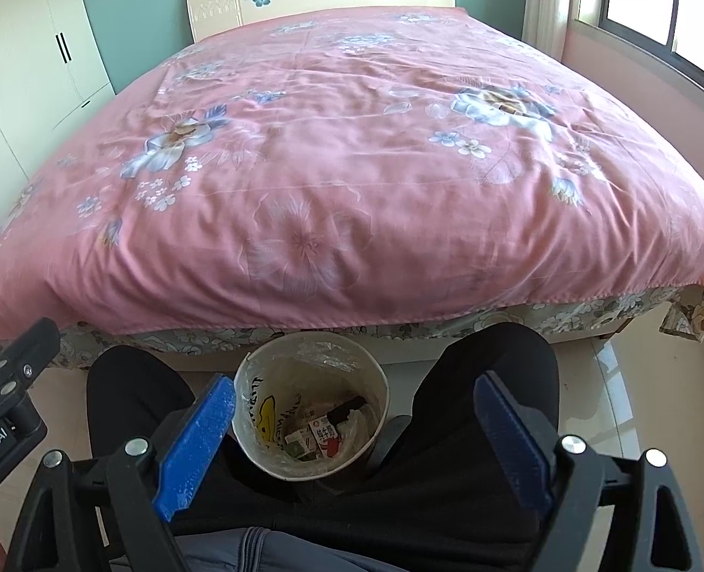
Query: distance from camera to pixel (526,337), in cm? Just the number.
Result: 33
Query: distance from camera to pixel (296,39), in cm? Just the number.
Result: 103
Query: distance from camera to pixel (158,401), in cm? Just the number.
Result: 36
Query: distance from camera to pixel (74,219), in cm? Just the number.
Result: 41
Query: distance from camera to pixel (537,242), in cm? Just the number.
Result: 35
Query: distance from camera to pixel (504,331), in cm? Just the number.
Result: 34
